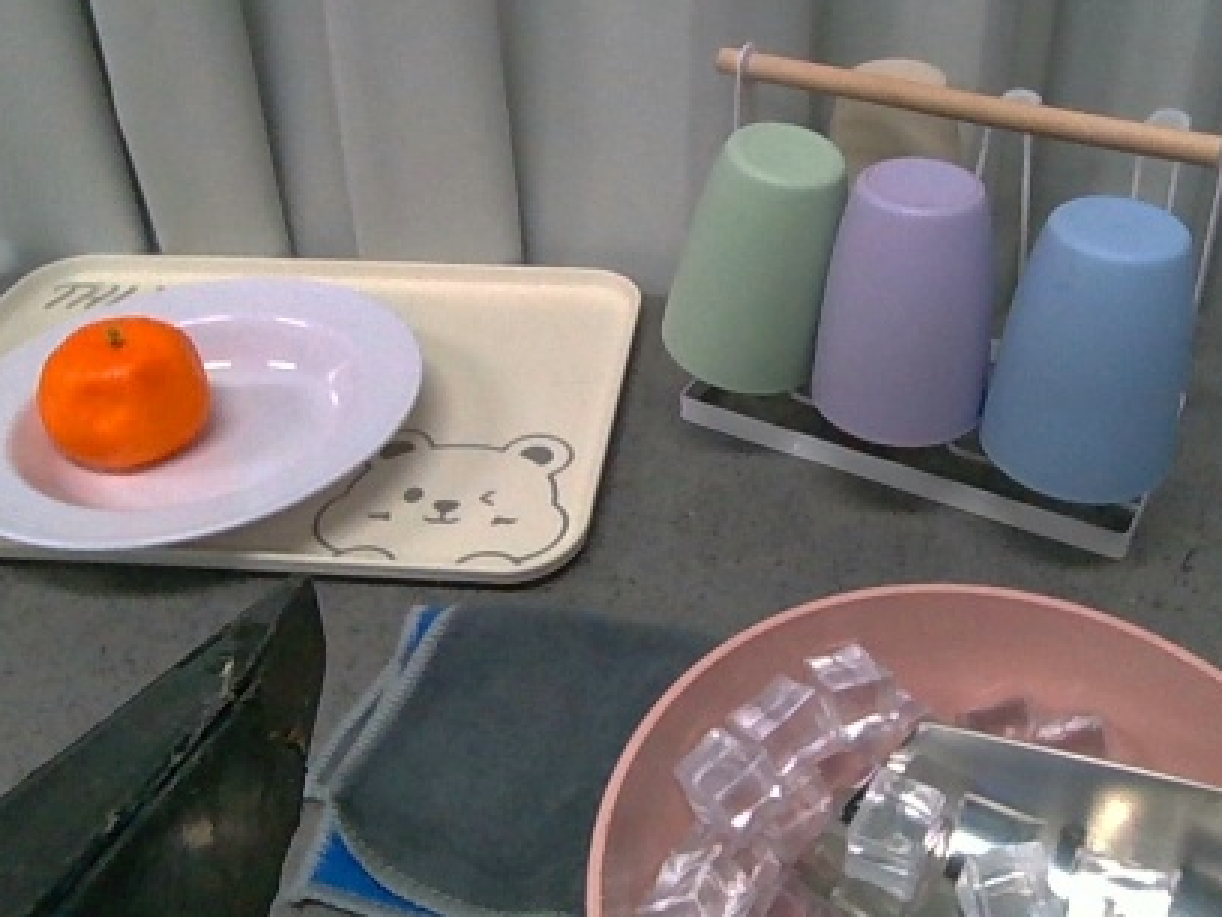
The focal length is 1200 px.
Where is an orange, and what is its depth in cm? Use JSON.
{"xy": [127, 385], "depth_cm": 55.2}
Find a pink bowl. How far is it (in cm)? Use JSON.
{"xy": [965, 645], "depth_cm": 36.8}
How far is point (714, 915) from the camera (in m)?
0.317
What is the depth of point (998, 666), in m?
0.369
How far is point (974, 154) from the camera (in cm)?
58.3
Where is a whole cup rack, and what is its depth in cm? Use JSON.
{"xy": [950, 474], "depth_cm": 56.0}
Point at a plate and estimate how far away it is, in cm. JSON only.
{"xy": [312, 367], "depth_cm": 65.0}
